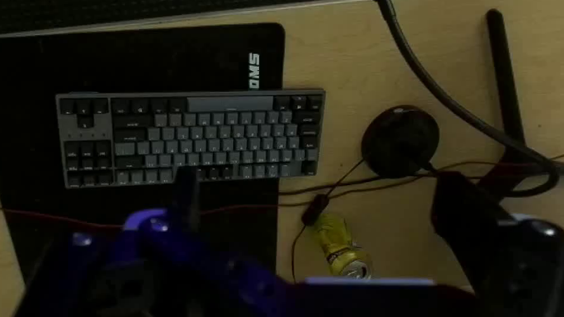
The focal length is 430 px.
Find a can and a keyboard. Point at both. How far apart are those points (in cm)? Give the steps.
Can: pixel (350, 265), depth ≈ 61.5 cm
Keyboard: pixel (239, 133), depth ≈ 59.7 cm
Gap across the image ≈ 24.3 cm
Depth gap = 61.5 − 59.7 = 1.8 cm
Total distance = √(gap across the image² + depth gap²) = √(24.3² + 1.8²) = 24.4 cm
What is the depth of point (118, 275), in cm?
11.0
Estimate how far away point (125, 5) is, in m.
1.144
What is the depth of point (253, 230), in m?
0.714
